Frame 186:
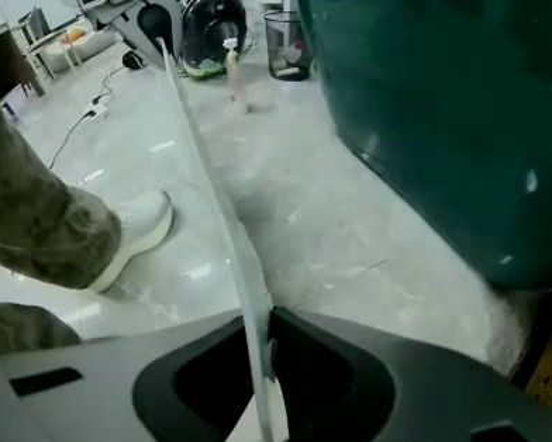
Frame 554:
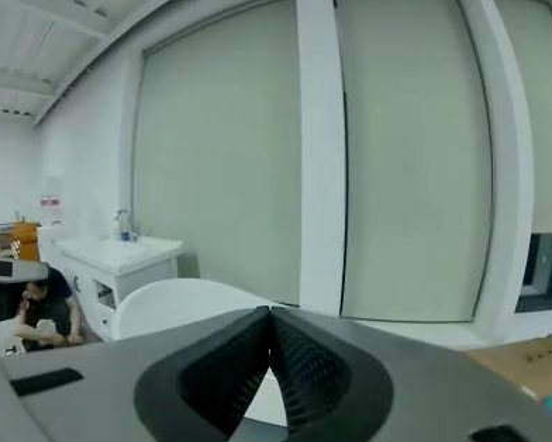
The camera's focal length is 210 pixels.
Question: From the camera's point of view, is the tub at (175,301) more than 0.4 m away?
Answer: Yep

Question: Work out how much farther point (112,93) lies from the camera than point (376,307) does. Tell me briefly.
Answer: It's 0.381 m deeper.

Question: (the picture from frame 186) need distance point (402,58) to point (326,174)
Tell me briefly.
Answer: It comes to 0.336 m.

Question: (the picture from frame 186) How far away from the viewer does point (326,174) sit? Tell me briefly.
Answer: Estimated at 0.571 m.

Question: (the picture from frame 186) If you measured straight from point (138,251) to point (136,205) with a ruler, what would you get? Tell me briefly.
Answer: I get 0.120 m.

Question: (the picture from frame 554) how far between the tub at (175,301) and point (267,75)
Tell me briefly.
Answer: That's roughly 1.429 m.

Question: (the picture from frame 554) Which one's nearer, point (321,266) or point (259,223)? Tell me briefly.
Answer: Point (321,266).

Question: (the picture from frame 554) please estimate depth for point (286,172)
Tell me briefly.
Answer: Roughly 1.200 m from the viewpoint.

